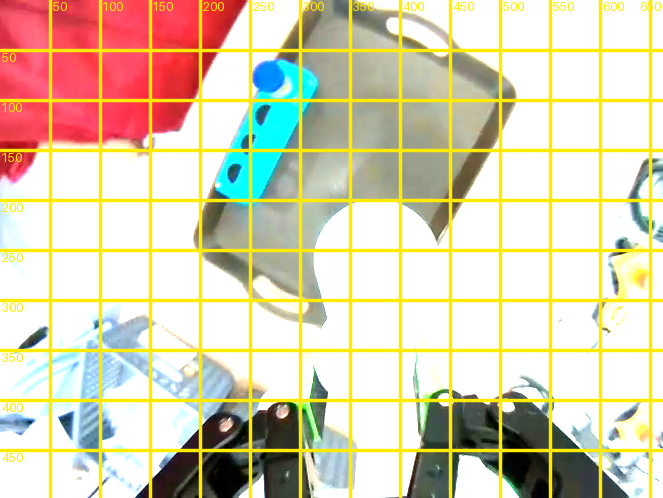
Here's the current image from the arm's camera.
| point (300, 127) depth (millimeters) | 460 |
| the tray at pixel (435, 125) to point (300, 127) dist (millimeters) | 169 |
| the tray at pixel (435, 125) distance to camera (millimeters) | 433 |
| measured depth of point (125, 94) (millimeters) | 435 |
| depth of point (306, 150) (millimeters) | 465 |
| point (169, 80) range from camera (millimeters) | 476 |
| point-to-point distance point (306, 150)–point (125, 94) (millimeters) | 271 |
